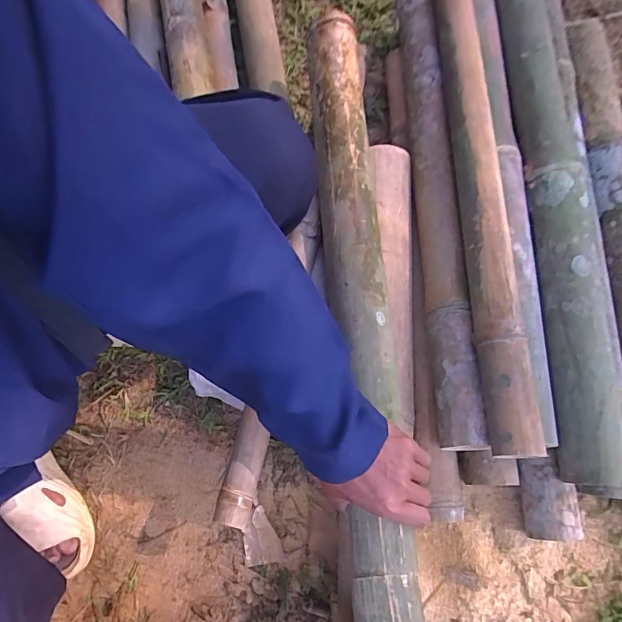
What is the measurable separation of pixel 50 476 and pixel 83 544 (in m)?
0.101

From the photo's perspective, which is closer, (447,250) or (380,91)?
(447,250)

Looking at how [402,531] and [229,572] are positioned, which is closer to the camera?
[402,531]

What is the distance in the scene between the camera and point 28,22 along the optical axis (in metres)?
0.158

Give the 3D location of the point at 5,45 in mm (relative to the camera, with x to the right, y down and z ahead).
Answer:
(-104, -89, 153)

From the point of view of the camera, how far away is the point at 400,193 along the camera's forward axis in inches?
24.54

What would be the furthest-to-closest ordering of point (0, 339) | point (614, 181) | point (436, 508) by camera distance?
1. point (614, 181)
2. point (436, 508)
3. point (0, 339)

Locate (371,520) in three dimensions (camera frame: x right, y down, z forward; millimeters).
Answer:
(58, 208, 426)

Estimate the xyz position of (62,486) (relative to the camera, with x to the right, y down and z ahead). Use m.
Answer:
(-0.341, 0.242, 0.551)

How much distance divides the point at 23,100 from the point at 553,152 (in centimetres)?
59.7

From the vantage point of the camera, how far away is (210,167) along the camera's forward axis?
0.245 m

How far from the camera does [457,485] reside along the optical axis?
0.560 metres

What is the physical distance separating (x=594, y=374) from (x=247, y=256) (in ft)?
1.425

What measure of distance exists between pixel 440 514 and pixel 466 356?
0.188 metres

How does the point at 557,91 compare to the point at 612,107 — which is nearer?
the point at 557,91

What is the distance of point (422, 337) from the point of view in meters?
0.579

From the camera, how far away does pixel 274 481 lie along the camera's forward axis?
57.7 cm

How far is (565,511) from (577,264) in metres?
0.280

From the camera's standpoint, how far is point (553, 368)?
0.540m

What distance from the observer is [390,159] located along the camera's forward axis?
2.060 ft

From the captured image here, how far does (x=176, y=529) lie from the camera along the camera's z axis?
562 millimetres

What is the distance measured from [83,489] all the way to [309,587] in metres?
0.338

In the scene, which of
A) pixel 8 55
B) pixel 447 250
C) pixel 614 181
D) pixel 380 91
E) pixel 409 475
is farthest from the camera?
pixel 380 91
